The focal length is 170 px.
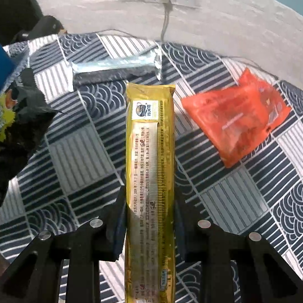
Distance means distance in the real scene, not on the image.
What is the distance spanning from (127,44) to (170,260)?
290 mm

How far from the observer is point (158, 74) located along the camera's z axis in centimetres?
23.1

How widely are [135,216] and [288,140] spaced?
250 mm

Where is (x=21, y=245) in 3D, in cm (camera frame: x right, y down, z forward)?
(-17.2, 12.7, 15.4)

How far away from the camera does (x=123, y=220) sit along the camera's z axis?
0.085m

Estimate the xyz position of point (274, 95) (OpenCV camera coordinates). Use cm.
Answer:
(18.3, -8.2, 19.7)

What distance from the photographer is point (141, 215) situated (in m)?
0.092

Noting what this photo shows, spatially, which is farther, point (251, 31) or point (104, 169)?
point (251, 31)

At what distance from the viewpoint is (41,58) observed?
0.243 m

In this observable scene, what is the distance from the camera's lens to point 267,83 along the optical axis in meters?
0.198

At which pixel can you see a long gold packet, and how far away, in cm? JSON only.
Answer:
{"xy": [150, 164], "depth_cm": 10.2}

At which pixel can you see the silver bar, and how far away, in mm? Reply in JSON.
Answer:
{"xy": [116, 66], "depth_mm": 212}

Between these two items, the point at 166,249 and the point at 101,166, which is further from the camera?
the point at 101,166

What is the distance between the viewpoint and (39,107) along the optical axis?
10.7 cm

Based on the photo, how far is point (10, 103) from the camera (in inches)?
4.06

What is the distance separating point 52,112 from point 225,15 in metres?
0.720

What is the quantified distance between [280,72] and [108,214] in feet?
3.066

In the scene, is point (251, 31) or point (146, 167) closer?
point (146, 167)

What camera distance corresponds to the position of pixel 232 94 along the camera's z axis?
0.189 meters
